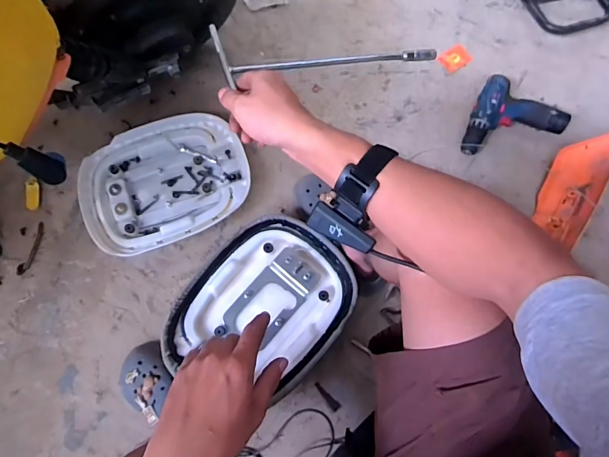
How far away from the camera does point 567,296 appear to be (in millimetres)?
274

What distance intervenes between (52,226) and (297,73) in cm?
63.5

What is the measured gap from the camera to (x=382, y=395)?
509 millimetres

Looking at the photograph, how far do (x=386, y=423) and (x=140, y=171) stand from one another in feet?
2.281

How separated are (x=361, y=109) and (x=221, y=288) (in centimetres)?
50.2

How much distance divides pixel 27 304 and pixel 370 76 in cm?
87.9

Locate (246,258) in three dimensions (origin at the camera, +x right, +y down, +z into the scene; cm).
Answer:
(-11.0, 5.8, 75.2)

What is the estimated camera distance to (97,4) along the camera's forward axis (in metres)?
0.608

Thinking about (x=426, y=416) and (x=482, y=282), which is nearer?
(x=482, y=282)

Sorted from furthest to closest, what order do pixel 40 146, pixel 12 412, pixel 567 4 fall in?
pixel 567 4, pixel 40 146, pixel 12 412

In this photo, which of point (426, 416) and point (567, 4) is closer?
point (426, 416)

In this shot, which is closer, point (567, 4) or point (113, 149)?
point (113, 149)

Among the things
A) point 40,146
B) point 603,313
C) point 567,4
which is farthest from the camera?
point 567,4

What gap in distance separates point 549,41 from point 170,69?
0.841m

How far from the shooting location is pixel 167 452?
28.2 cm

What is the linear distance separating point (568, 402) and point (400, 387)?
235 mm

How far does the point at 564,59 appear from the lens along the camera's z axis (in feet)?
3.032

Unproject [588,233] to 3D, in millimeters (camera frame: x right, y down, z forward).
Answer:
(600, 11, 861)

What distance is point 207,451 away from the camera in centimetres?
28.5

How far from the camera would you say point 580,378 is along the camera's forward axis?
0.795ft

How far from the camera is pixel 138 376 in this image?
2.358ft

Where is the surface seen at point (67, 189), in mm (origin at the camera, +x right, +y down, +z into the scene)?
(-521, -86, 863)

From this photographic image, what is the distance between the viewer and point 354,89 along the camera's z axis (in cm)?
91.1
